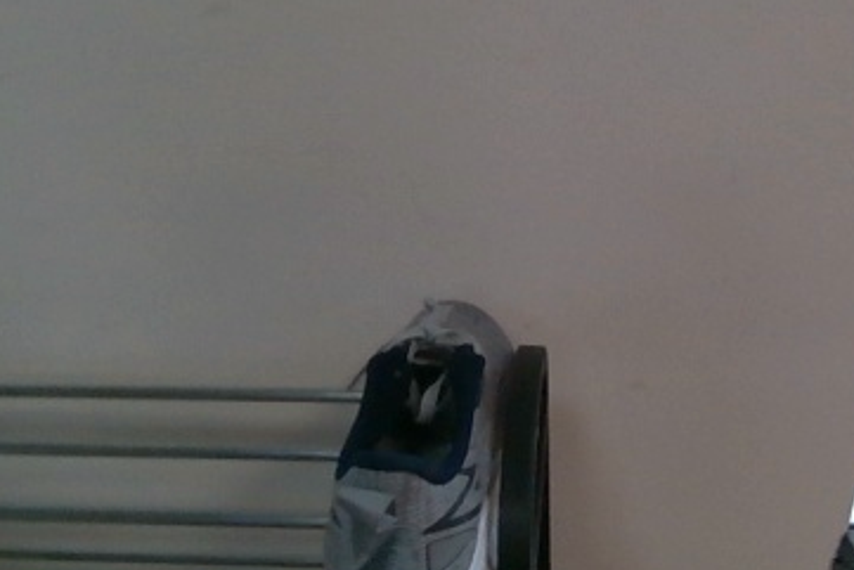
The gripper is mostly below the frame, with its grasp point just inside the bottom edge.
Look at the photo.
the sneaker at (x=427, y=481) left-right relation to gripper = left
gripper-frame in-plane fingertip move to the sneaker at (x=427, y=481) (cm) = left by 6.0 and down by 17.7
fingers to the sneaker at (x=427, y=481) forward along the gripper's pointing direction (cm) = 23.9
